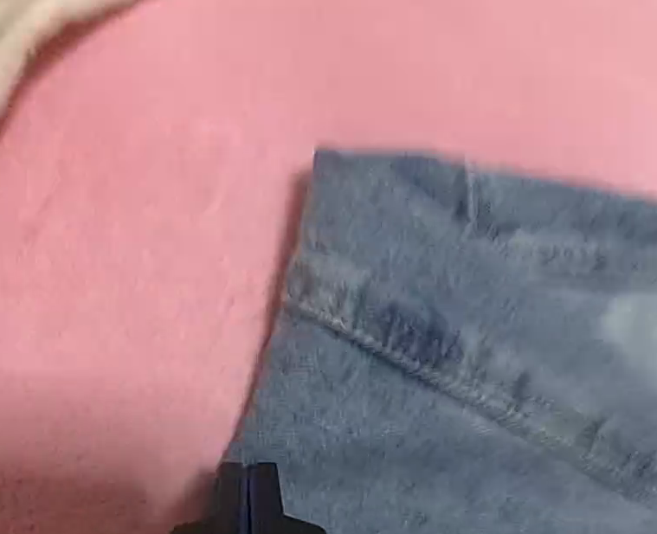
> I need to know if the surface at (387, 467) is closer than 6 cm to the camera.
no
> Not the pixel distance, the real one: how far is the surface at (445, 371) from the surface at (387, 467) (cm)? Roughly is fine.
Roughly 3 cm.
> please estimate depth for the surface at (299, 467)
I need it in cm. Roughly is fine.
That's 11 cm.
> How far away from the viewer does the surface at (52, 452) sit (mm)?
About 114 mm from the camera.
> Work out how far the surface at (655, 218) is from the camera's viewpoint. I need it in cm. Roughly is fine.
About 18 cm.
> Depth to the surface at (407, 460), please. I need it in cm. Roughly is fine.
The depth is 12 cm.
